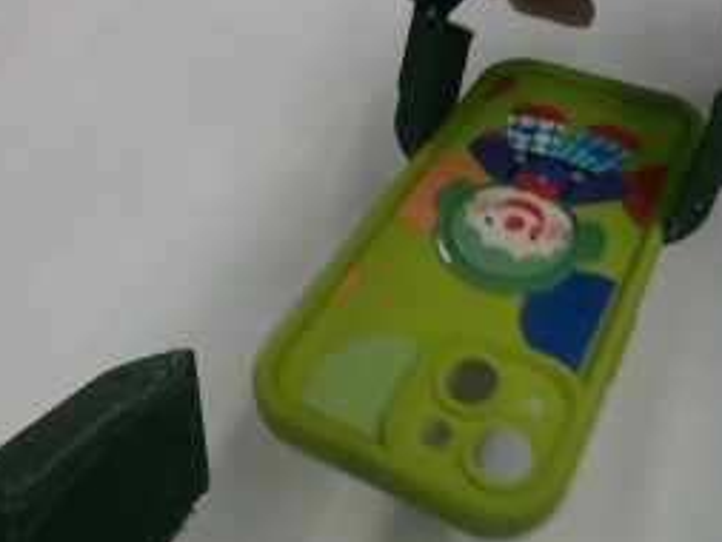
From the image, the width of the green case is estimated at 0.075m.
